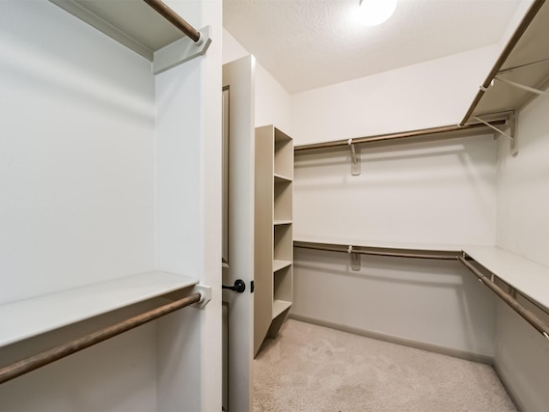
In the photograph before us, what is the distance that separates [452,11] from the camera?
1.53 m

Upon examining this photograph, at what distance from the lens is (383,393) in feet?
5.09

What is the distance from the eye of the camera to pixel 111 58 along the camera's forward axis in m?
0.93

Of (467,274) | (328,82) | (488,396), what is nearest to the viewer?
(488,396)

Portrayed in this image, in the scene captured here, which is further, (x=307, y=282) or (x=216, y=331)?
(x=307, y=282)

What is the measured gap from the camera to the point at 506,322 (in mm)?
1592

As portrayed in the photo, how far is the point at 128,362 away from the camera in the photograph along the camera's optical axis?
3.22 ft

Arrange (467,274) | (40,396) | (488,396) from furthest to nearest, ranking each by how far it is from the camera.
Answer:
(467,274) → (488,396) → (40,396)

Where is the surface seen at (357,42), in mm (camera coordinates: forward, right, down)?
(1853, 668, -1301)

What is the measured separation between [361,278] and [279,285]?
0.82 meters

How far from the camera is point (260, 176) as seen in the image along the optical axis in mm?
1835

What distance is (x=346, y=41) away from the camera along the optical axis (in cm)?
184

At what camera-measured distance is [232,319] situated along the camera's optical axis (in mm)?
1229

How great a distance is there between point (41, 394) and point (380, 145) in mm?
2552

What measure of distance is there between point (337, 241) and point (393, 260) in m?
0.54

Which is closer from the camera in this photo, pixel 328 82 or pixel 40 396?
pixel 40 396

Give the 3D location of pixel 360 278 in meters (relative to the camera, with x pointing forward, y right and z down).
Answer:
(2.30, 0.86, 0.72)

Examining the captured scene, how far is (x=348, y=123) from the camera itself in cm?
240

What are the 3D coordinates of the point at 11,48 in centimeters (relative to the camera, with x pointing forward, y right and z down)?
(72, -76, -46)

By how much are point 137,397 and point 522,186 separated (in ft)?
7.61

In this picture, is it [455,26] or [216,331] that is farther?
[455,26]

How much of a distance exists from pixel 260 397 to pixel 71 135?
5.80 feet

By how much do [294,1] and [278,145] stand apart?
3.36 ft
